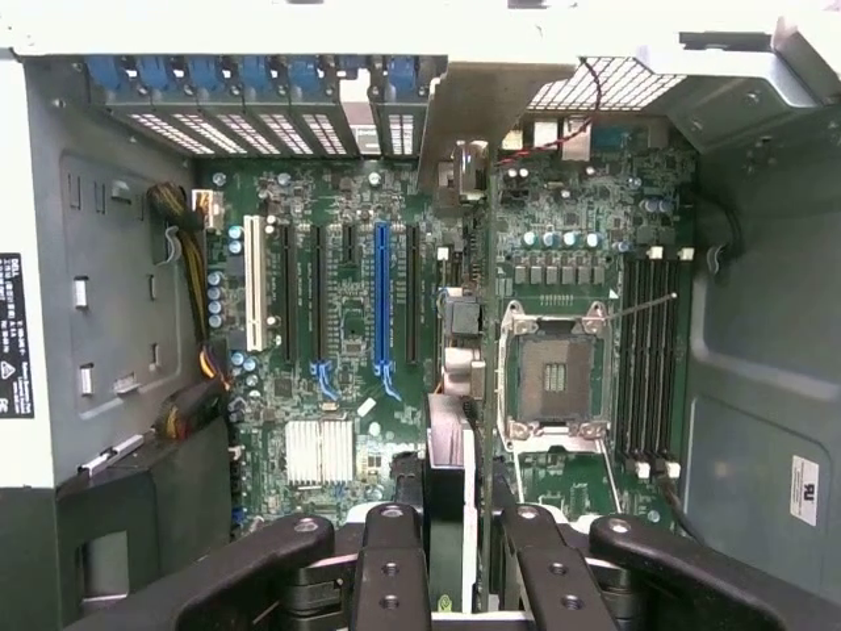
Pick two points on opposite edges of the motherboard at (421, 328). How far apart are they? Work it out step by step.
Physical size ≈ 31.9 cm
Opposite edges: (211, 332), (687, 324)
Apparent size = √((687 − 211)² + (332 − 324)²) = 476 px
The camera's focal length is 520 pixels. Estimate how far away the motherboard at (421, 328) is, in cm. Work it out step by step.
Distance from the camera = focal length × physical size ÷ apparent size = 520 × 31.9 ÷ 476 = 34.8 cm
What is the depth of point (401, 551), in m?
0.089
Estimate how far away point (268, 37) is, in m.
0.183
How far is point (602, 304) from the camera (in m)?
0.345
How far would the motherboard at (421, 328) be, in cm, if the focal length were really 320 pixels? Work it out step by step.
Distance from the camera = focal length × physical size ÷ apparent size = 320 × 31.9 ÷ 476 = 21.4 cm
